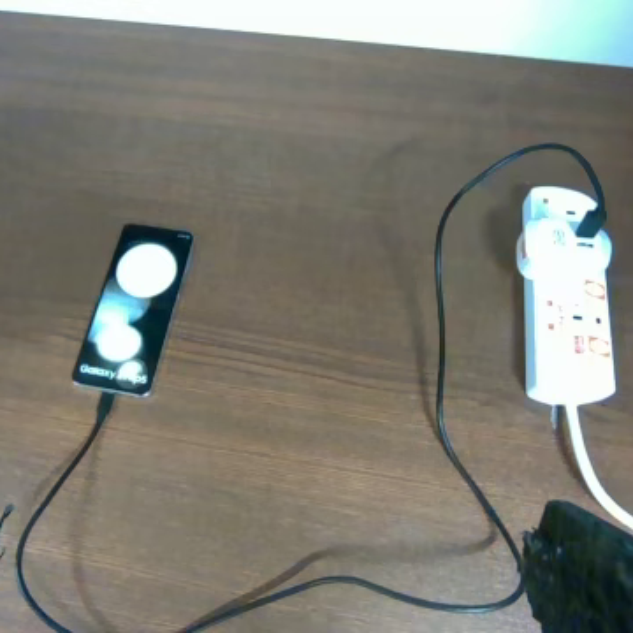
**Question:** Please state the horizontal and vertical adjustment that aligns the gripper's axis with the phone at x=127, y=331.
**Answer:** The gripper should go 126 millimetres to the left and 153 millimetres down.

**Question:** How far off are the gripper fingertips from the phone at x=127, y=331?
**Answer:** I estimate 432 millimetres.

